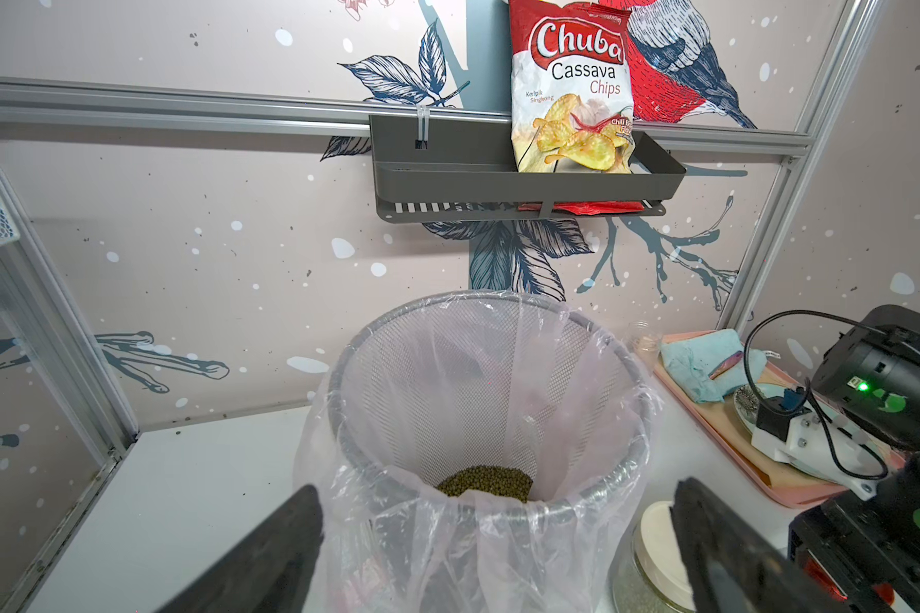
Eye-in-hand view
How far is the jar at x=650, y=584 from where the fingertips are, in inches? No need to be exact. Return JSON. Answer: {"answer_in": 12}
